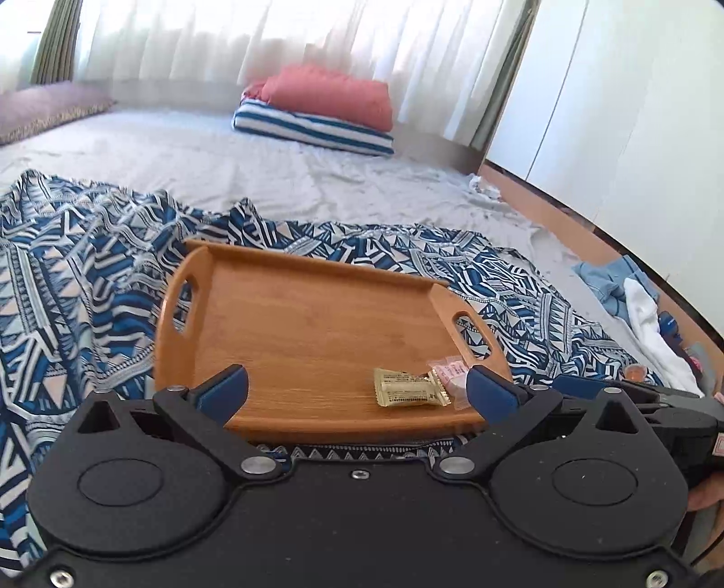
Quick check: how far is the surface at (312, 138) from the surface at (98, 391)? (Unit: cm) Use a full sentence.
In the real scene, the surface at (312, 138) and the surface at (98, 391) are separated by 114.1 cm, point to point.
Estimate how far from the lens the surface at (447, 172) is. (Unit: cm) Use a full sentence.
From the viewpoint of this photo, the surface at (447, 172) is 149.1 cm away.
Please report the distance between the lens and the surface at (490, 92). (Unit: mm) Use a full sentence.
The surface at (490, 92) sits 1533 mm from the camera.
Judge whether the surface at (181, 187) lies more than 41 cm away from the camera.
yes
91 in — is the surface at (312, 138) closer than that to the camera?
yes
